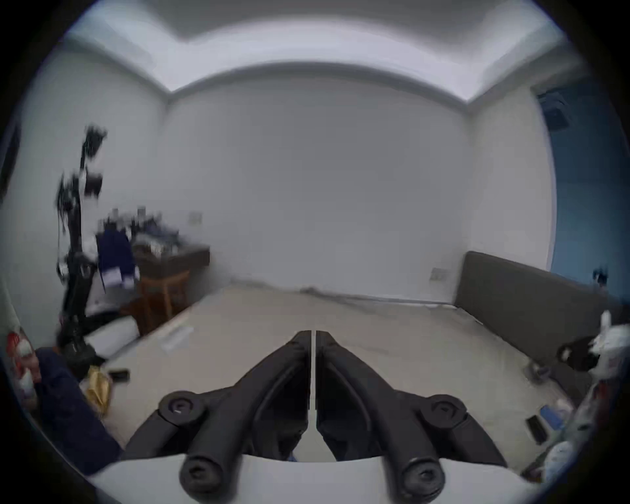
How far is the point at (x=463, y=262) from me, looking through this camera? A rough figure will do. approximately 1.3m
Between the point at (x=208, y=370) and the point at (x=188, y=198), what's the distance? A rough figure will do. approximately 1.5m
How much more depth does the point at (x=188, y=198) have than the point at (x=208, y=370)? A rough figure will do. approximately 0.9m
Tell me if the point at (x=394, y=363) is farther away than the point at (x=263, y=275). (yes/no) no
